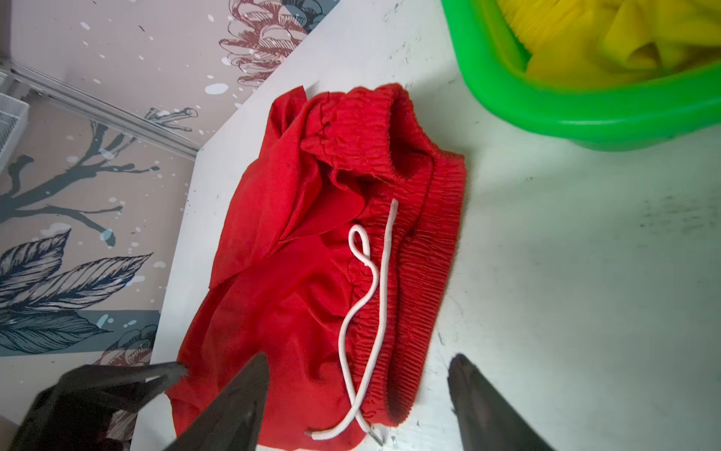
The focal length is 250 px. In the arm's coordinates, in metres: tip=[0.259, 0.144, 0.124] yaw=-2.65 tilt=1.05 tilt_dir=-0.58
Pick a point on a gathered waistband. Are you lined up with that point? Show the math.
Gathered waistband: at (425, 249)
Going straight down, the gripper lands at: (461, 351)
Error right in the picture ≈ -0.012 m
Error up in the picture ≈ 0.068 m
Picture right, in the arm's axes = (cos(yaw), sin(yaw)) = (cos(-2.65), sin(-2.65)) = (-0.882, -0.472)
Picture up, in the arm's axes = (-sin(yaw), cos(yaw)) = (0.472, -0.882)
Move = error right × picture right + error up × picture up = -0.012 × (-0.882, -0.472) + 0.068 × (0.472, -0.882) = (0.043, -0.054) m
Target = tip + move = (0.259, 0.144) + (0.043, -0.054) = (0.302, 0.090) m
Length of the move = √(0.043² + (-0.054)²) = 0.069 m
Lined up (within 0.02 m)? 0.069 ≥ 0.02, so no
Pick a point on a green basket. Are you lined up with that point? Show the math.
Green basket: at (585, 109)
Going straight down, the gripper lands at: (461, 351)
Error right in the picture ≈ 0.088 m
Error up in the picture ≈ 0.077 m
Picture right, in the arm's axes = (cos(yaw), sin(yaw)) = (cos(-2.65), sin(-2.65)) = (-0.882, -0.472)
Picture up, in the arm's axes = (-sin(yaw), cos(yaw)) = (0.472, -0.882)
Move = error right × picture right + error up × picture up = 0.088 × (-0.882, -0.472) + 0.077 × (0.472, -0.882) = (-0.041, -0.109) m
Target = tip + move = (0.259, 0.144) + (-0.041, -0.109) = (0.218, 0.035) m
Length of the move = √((-0.041)² + (-0.109)²) = 0.116 m
Lined up (within 0.02 m)? 0.116 ≥ 0.02, so no
